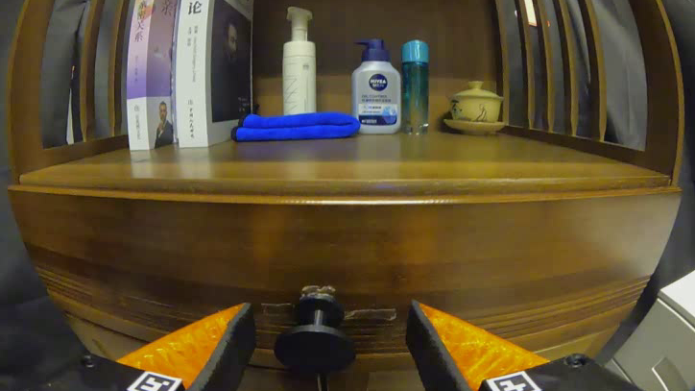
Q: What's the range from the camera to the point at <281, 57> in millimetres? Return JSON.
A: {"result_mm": 428}
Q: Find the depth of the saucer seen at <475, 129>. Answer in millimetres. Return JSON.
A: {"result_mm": 371}
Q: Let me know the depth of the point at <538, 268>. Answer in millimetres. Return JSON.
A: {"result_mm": 153}
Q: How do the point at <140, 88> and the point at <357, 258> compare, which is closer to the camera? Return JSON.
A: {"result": "point at <357, 258>"}
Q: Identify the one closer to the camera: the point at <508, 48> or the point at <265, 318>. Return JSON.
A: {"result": "point at <265, 318>"}
